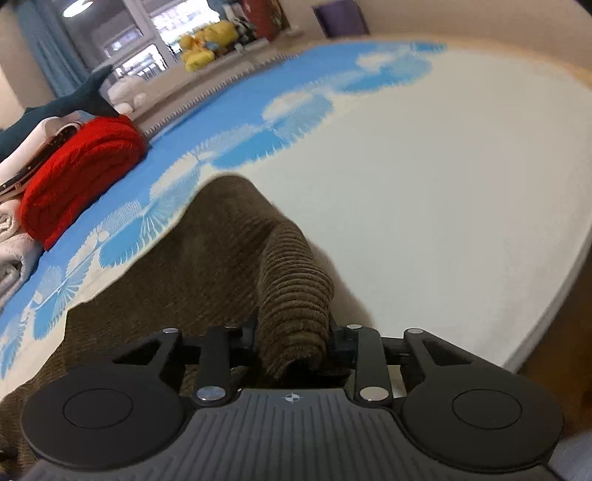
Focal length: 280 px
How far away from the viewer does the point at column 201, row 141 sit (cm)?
Close to 66.0 cm.
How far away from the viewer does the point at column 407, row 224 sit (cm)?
Close to 22.6 cm.
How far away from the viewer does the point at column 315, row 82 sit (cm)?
Close to 63.8 cm.
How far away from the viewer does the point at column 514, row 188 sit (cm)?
Close to 19.8 cm.
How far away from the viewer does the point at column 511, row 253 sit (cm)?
Close to 16.5 cm.
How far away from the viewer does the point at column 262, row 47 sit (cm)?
Close to 122.6 cm.
